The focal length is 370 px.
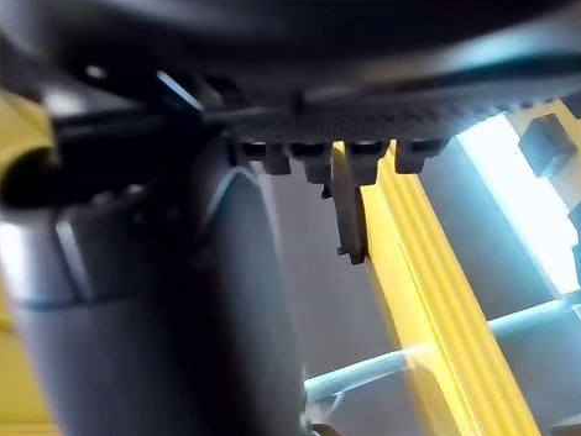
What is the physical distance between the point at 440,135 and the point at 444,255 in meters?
0.286

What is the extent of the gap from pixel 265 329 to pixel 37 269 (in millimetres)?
37

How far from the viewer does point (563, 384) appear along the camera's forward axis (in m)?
0.878

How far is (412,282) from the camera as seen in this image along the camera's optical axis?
0.349 meters

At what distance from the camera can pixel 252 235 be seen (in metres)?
0.070

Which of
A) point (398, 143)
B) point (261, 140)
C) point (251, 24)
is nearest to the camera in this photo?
point (251, 24)

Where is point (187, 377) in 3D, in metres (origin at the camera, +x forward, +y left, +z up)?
(0.059, 0.016, -0.025)

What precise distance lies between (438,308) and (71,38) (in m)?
0.329

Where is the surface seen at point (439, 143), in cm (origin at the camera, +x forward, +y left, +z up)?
(10.6, -4.3, 2.1)

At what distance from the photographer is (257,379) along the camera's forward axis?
0.220ft

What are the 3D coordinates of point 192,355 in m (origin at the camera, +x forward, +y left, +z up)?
(0.059, 0.015, -0.021)

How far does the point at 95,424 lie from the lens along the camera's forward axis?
62 mm

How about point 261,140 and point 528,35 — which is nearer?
point 528,35

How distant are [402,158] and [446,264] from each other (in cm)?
24.5

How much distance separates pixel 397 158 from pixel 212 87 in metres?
0.082

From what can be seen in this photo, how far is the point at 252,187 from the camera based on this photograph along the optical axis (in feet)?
0.241

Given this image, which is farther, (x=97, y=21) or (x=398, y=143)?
(x=398, y=143)

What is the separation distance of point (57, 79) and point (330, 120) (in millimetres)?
45

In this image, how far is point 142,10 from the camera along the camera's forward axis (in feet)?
0.176

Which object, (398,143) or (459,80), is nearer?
(459,80)

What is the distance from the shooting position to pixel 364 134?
0.076m

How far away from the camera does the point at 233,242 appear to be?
0.211 ft

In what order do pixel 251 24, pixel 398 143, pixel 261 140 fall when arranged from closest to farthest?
pixel 251 24 → pixel 261 140 → pixel 398 143
